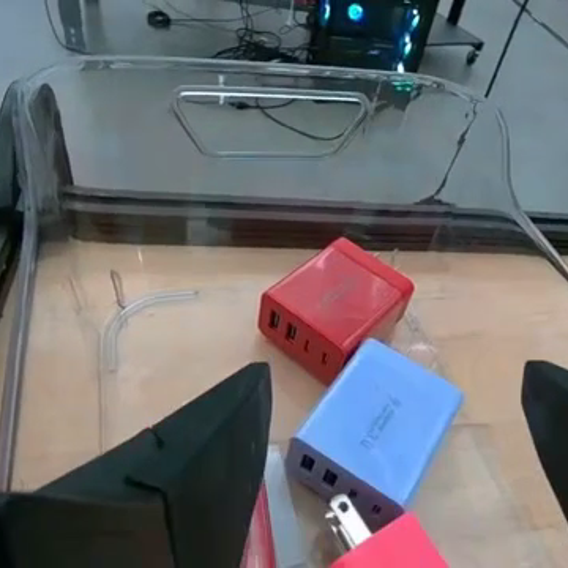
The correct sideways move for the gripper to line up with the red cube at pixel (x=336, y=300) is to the left.
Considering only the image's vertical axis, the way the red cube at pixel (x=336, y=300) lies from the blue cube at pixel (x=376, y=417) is up.
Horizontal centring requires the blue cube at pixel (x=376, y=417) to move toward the left.
